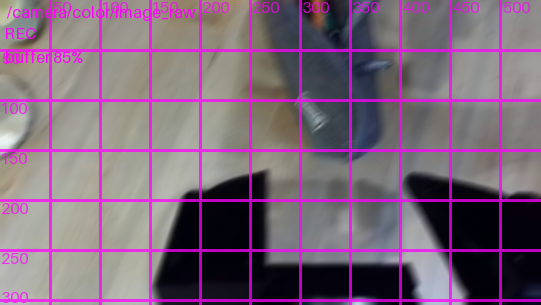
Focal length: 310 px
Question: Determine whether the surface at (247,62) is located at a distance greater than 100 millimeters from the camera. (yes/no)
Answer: Yes

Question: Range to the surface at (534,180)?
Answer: Roughly 330 millimeters

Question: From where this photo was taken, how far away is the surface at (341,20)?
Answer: Roughly 317 millimeters

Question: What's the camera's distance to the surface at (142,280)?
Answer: Roughly 308 millimeters

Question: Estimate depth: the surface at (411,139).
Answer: Roughly 338 millimeters

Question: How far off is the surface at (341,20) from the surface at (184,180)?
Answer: Roughly 233 millimeters

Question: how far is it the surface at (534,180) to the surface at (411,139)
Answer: Roughly 135 millimeters

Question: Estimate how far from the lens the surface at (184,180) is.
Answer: Roughly 328 millimeters

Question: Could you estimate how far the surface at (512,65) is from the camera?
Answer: Roughly 355 millimeters

